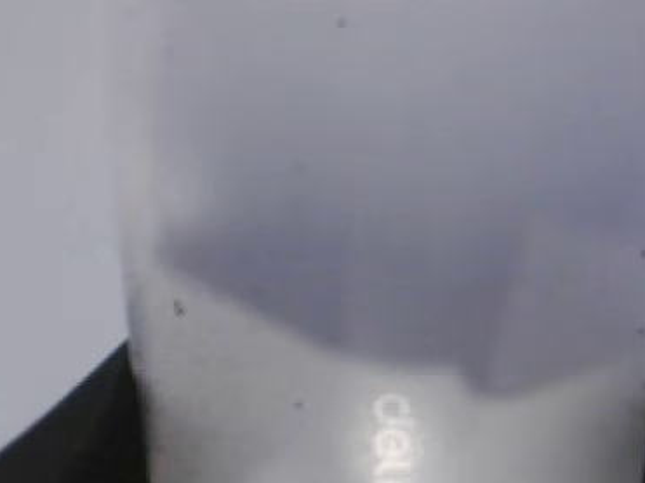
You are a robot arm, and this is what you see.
depth at the eraser at (398, 167): 0.09 m
the spot at (167, 456) distance to camera: 0.11 m
the spot at (273, 145) z distance from camera: 0.09 m
estimated depth of the spot at (633, 211): 0.09 m
the spot at (623, 334) depth from viewpoint: 0.10 m
the spot at (312, 471) distance from lens: 0.10 m
depth reading for the spot at (270, 357): 0.10 m
camera-to-spot at (430, 216) distance: 0.09 m
